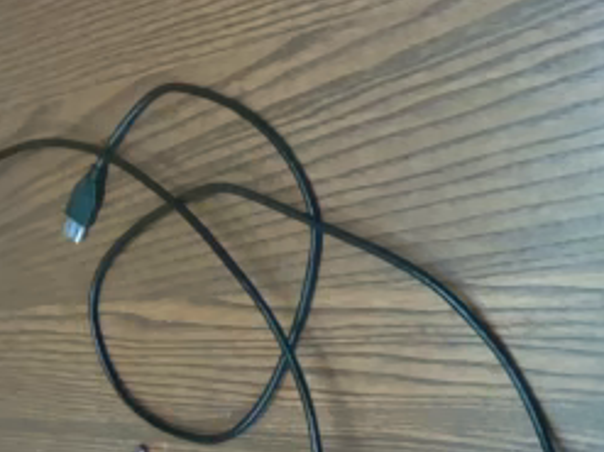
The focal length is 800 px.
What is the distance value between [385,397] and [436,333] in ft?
0.139

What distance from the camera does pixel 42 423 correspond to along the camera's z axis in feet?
1.661

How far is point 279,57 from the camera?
0.381 meters

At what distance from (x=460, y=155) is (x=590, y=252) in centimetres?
6.7

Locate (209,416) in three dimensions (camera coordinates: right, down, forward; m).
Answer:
(-0.050, 0.105, 0.430)

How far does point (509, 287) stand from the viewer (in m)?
0.331

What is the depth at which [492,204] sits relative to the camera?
1.090 ft

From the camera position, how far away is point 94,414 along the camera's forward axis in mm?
479

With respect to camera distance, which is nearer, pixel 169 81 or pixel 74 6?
pixel 169 81

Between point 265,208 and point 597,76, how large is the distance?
16.6cm

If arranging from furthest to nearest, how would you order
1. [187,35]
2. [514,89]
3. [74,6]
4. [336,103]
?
1. [74,6]
2. [187,35]
3. [336,103]
4. [514,89]

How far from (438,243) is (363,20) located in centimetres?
10.3

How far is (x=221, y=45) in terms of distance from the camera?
1.306 ft

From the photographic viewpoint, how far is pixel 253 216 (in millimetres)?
399

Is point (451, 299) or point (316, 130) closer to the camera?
point (451, 299)

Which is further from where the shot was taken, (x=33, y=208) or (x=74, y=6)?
(x=33, y=208)

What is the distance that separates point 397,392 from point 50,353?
24.0cm

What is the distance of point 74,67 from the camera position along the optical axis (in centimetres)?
45.4

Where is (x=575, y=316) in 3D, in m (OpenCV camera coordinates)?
(0.112, 0.037, 0.317)

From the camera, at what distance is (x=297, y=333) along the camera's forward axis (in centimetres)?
39.0

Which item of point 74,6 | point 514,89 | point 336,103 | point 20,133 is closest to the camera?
point 514,89

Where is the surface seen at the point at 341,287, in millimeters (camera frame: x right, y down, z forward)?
(19, 29, 376)

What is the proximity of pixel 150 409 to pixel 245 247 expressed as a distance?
121mm
